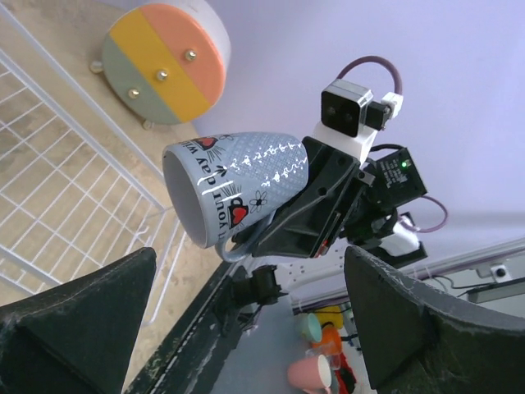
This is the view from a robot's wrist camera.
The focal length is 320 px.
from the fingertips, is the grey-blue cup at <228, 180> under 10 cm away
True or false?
True.

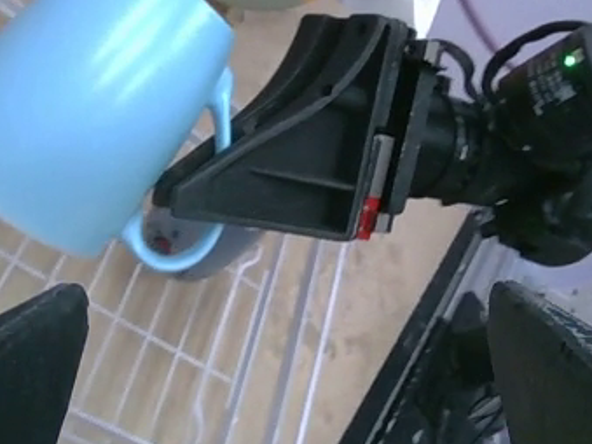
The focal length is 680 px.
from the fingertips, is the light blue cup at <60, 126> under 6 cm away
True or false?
False.

